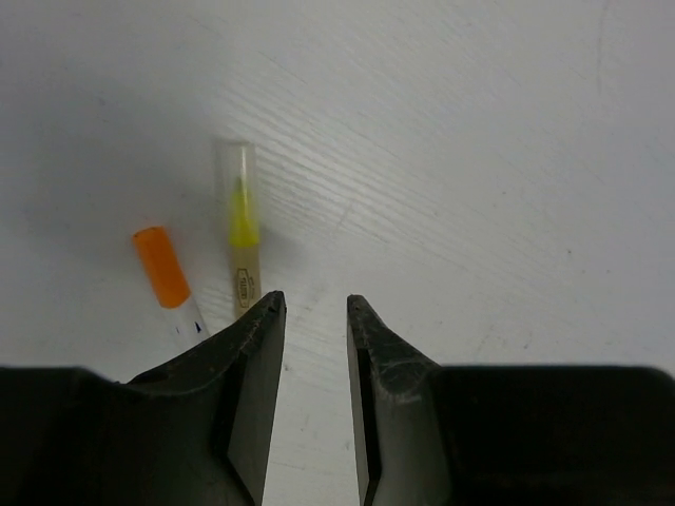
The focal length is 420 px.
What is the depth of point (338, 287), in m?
0.192
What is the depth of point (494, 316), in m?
0.229
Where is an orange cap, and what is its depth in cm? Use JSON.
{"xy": [153, 247], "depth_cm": 15.5}
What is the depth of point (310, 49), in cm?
15.6
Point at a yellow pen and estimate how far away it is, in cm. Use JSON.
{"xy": [237, 155], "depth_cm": 15.8}
